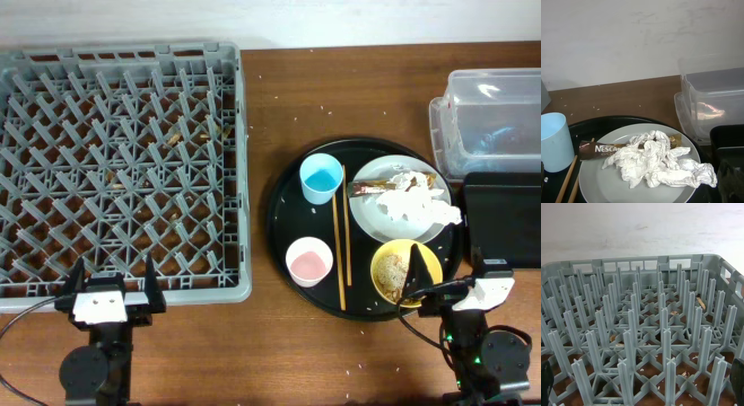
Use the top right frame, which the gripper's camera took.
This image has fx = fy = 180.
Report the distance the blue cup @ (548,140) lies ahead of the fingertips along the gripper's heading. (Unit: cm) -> It's 15.4 cm.
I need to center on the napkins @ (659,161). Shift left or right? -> The answer is right.
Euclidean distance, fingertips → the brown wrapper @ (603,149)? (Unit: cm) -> About 20.9 cm from the brown wrapper @ (603,149).
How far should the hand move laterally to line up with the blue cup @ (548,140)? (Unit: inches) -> That's 4.9 in to the left.
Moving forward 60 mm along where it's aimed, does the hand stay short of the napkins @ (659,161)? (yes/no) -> Yes.
